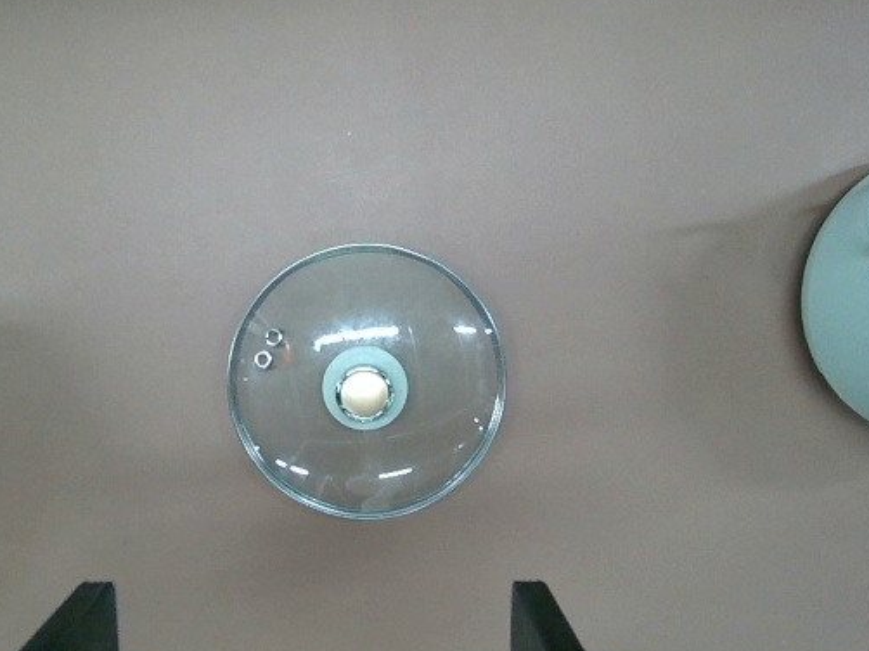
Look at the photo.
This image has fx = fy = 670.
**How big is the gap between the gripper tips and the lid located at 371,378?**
37.8 cm

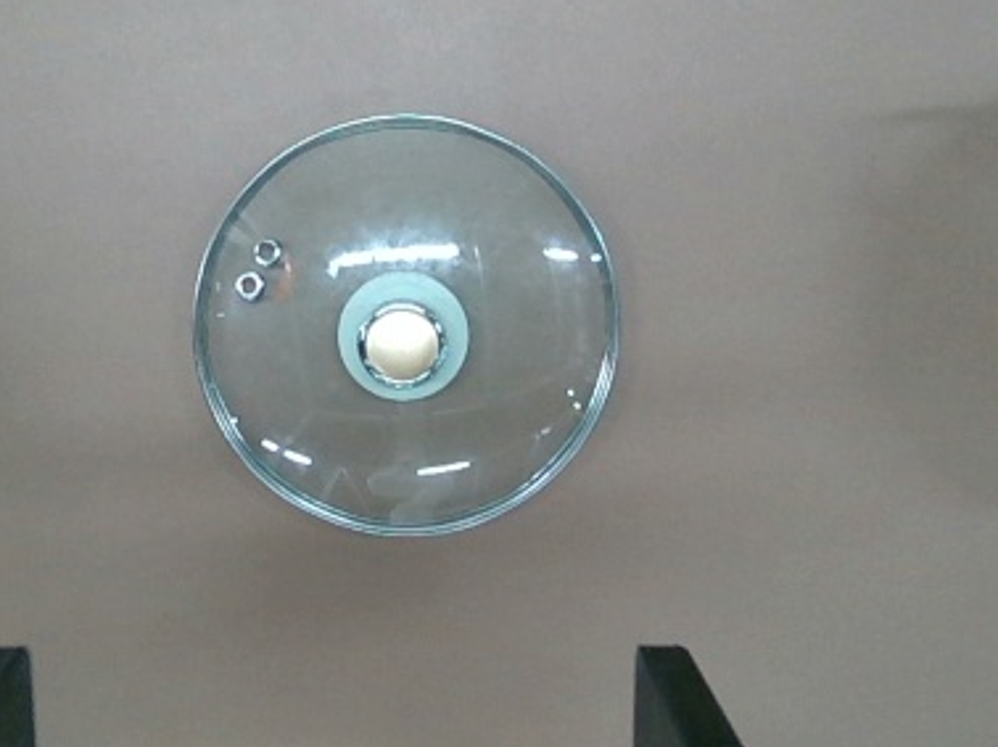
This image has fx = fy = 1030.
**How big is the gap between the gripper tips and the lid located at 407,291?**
40.4 cm

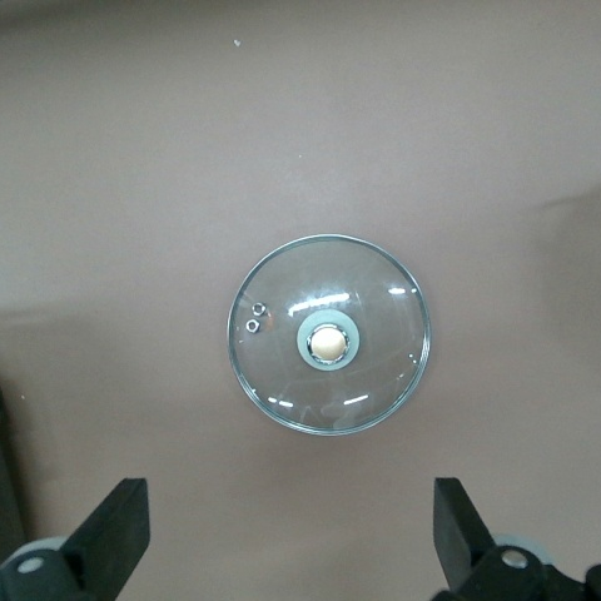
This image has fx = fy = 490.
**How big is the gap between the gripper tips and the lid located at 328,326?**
39.0 cm

